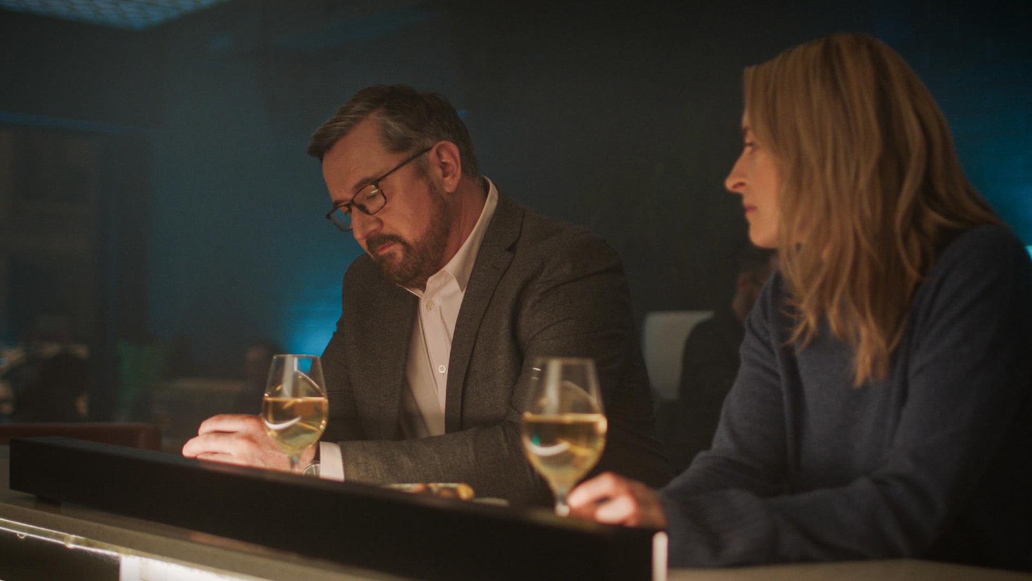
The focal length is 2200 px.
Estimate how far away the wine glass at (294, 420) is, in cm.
254.4
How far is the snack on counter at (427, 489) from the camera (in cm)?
235.0
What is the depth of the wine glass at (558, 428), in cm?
222.6
